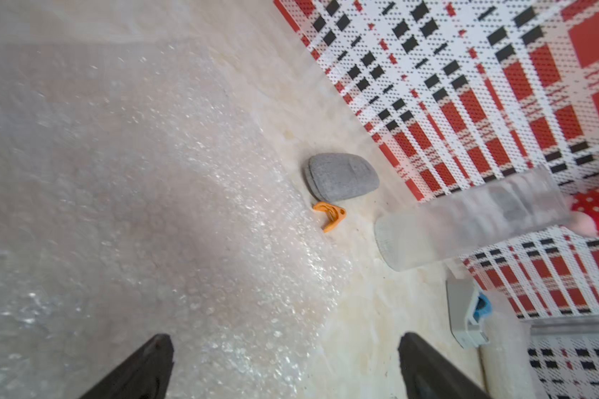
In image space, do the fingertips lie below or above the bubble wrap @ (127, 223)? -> Below.
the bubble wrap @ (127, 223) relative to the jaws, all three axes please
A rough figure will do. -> 10 cm to the left / 1 cm up / 8 cm forward.
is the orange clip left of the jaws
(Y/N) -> N.
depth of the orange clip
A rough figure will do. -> Around 31 cm.
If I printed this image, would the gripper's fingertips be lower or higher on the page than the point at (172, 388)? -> Higher.
